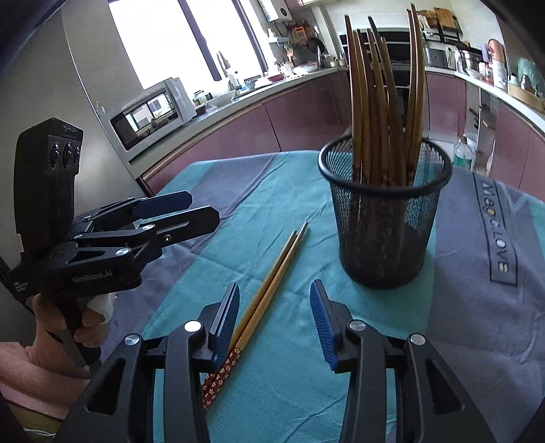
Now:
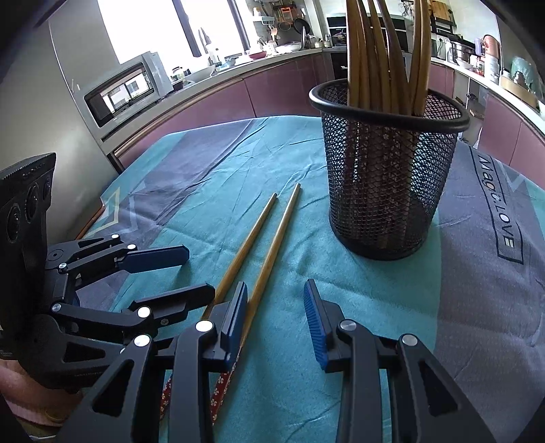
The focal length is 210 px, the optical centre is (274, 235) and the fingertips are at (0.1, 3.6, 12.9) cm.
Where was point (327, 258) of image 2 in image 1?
[335, 287]
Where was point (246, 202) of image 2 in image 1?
[270, 237]
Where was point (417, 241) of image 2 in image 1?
[411, 272]
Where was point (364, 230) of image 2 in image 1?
[365, 265]
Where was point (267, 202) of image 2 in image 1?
[288, 238]
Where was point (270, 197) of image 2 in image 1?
[291, 233]
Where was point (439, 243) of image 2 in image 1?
[432, 273]
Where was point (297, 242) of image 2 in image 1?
[311, 274]
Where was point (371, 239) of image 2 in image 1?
[370, 271]
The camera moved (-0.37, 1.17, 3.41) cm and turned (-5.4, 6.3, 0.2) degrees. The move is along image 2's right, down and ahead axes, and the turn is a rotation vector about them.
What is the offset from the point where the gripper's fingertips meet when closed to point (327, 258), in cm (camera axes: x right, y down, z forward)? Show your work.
Same point in image 1: (335, 287)
Lens distortion: too large to triangulate
Estimated depth: about 13.5 cm
Right of the camera = (x - centre x) * depth / focal length = (327 - 274) * 13.5 / 210 = 3.4 cm
Down from the camera = (y - centre y) * depth / focal length = (258 - 235) * 13.5 / 210 = 1.5 cm
From the fingertips = (right, down, depth) - fingertips = (3.4, 1.5, 13.5) - (0.1, 3.6, 12.9) = (3.3, -2.1, 0.6) cm
Between the fingers? no
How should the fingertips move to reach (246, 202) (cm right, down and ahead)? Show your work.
Same point in image 1: (270, 237)
Lens distortion: too large to triangulate
Estimated depth: about 19.0 cm
Right of the camera = (x - centre x) * depth / focal length = (246 - 274) * 19.0 / 210 = -2.5 cm
Down from the camera = (y - centre y) * depth / focal length = (202 - 235) * 19.0 / 210 = -3.0 cm
From the fingertips = (right, down, depth) - fingertips = (-2.5, -3.0, 19.0) - (0.1, 3.6, 12.9) = (-2.6, -6.6, 6.1) cm
Between the fingers? no
